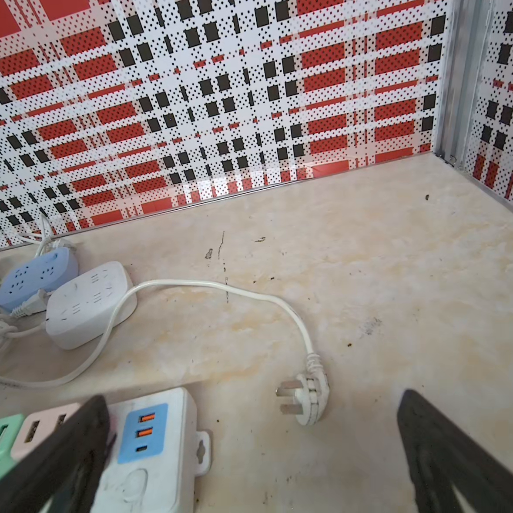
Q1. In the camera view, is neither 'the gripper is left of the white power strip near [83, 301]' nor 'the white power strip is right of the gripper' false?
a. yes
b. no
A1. b

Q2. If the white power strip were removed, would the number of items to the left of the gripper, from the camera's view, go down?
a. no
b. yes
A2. b

